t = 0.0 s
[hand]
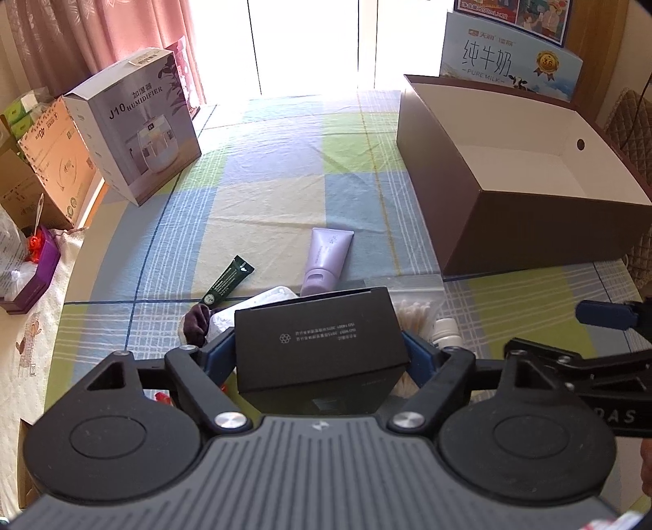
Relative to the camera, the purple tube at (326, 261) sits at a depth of 0.287 meters.
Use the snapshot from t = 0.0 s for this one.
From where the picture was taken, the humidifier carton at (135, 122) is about 0.306 meters away.
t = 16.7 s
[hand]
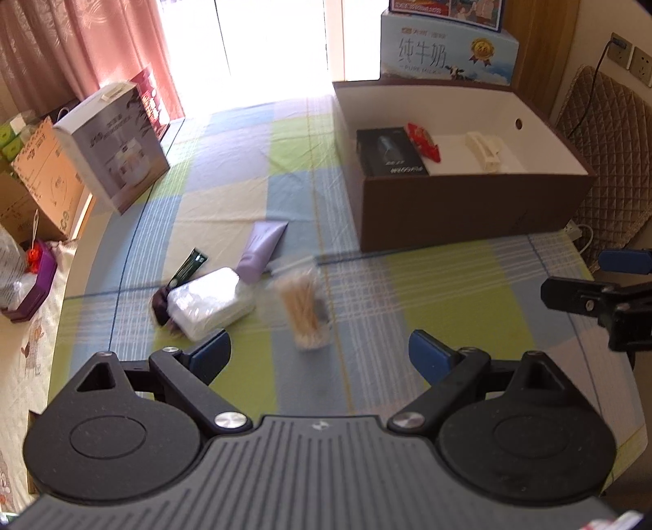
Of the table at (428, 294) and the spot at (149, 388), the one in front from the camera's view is the spot at (149, 388).
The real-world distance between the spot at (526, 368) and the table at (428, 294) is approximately 0.269 meters.
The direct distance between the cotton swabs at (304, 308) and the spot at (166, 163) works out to 0.403 meters.
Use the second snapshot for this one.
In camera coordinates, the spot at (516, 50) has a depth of 0.380 meters.
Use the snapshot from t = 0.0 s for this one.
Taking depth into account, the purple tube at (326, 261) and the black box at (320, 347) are 0.165 meters apart.
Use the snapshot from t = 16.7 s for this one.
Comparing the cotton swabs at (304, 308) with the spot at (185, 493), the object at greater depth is the cotton swabs at (304, 308).
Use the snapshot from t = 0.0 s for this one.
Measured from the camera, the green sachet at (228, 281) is 0.294 meters away.
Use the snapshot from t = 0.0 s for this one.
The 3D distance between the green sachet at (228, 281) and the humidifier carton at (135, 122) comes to 0.244 meters.
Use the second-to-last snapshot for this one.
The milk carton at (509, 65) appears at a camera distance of 0.387 meters.
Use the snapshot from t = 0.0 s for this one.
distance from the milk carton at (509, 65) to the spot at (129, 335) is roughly 0.708 meters
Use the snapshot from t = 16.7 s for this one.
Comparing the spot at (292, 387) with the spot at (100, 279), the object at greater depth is the spot at (100, 279).
